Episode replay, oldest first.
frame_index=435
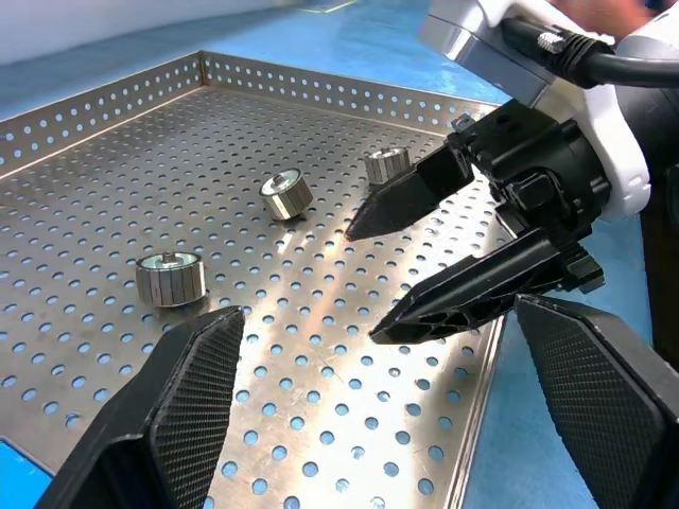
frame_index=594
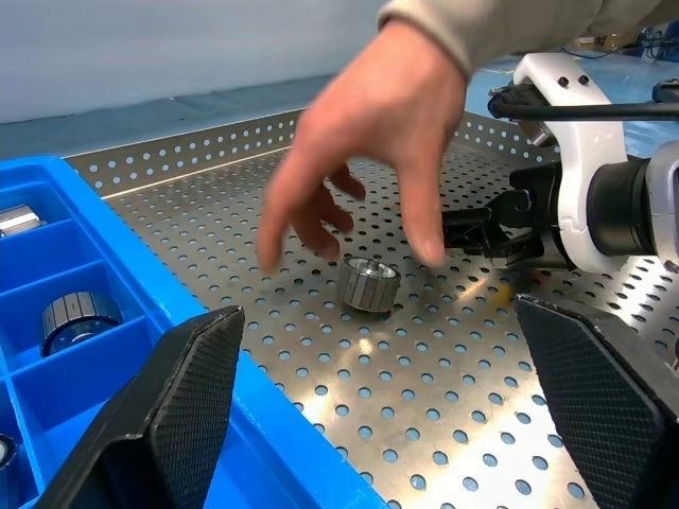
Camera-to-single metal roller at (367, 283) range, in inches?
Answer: 9.9 inches.
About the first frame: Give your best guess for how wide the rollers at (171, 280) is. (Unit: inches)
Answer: 1.4 inches.
